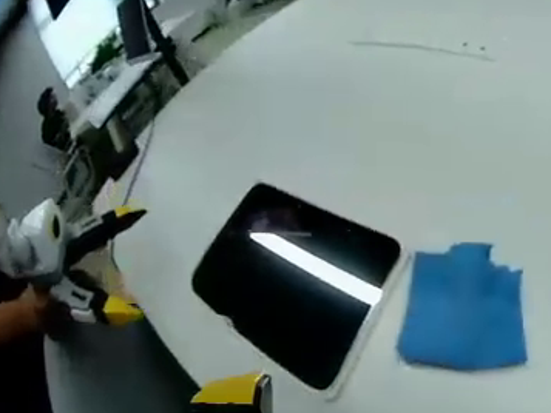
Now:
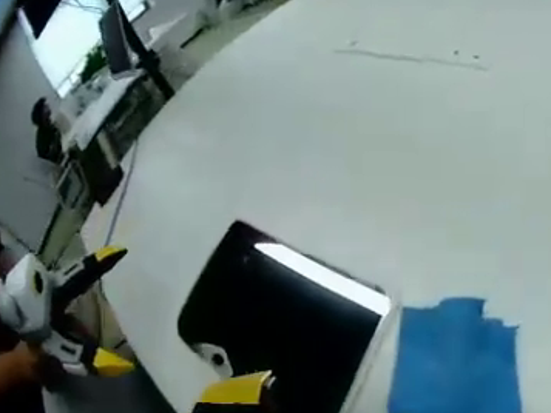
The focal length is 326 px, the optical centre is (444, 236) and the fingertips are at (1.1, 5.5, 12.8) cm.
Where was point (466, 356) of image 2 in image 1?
[474, 297]
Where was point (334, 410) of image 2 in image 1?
[342, 354]
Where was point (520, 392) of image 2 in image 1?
[525, 334]
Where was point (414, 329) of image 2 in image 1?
[426, 272]
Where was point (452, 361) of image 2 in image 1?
[461, 302]
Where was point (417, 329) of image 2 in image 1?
[429, 272]
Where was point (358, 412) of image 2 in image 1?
[368, 354]
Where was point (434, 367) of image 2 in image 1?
[444, 308]
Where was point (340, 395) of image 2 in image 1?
[350, 337]
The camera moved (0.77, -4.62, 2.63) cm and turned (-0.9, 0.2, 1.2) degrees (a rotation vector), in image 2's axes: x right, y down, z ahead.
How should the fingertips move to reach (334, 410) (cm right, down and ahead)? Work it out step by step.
Same point in image 1: (342, 354)
Lens distortion: too large to triangulate
Estimated depth ≈ 23.1 cm
Right of the camera ≈ -9.1 cm
Down from the camera ≈ 14.4 cm
From the fingertips = (right, down, depth) - fingertips = (-9.1, 14.4, 23.1) - (1.1, 5.5, 12.8) = (-10.2, 8.9, 10.3) cm
Between the fingers? no
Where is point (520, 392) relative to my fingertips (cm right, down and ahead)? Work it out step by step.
Same point in image 1: (525, 334)
Lens distortion: too large to triangulate
Estimated depth ≈ 23.5 cm
Right of the camera ≈ 6.1 cm
Down from the camera ≈ 12.5 cm
From the fingertips = (right, down, depth) - fingertips = (6.1, 12.5, 23.5) - (1.1, 5.5, 12.8) = (5.0, 7.0, 10.7) cm
Between the fingers? no
